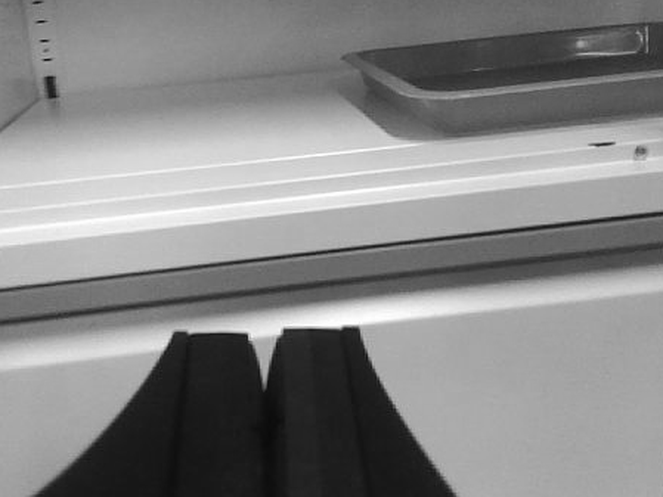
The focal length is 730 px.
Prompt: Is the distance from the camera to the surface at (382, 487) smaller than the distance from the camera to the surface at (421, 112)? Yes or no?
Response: Yes

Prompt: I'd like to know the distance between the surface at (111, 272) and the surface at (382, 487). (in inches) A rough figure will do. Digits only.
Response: 13

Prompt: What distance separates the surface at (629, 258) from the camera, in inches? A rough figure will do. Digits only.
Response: 18

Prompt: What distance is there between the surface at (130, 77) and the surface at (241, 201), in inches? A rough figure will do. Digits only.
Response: 17

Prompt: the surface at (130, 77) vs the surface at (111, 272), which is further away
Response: surface at (130, 77)

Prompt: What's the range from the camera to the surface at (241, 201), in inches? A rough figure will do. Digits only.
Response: 16

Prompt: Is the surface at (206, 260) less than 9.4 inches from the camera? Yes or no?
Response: No

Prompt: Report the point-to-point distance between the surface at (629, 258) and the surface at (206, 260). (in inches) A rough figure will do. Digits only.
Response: 10

